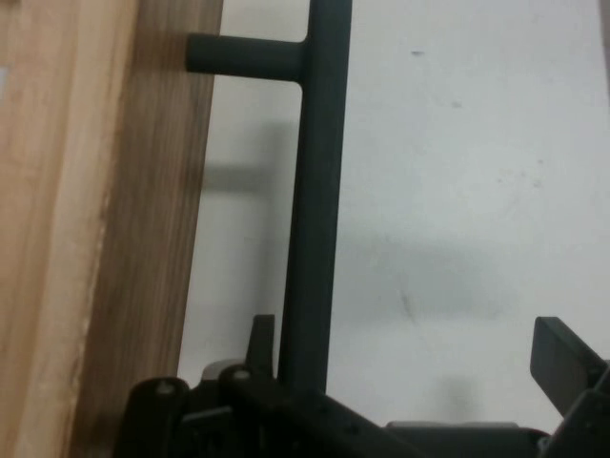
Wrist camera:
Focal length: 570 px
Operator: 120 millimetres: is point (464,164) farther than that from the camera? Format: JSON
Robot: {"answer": true}
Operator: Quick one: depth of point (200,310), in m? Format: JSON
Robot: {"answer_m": 0.244}
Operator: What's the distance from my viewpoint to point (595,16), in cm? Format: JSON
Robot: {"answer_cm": 27.8}
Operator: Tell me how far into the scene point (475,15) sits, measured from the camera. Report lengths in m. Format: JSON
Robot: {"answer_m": 0.277}
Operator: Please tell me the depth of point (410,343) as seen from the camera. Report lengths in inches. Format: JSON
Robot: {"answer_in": 9.4}
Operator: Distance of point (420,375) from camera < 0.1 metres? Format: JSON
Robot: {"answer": false}
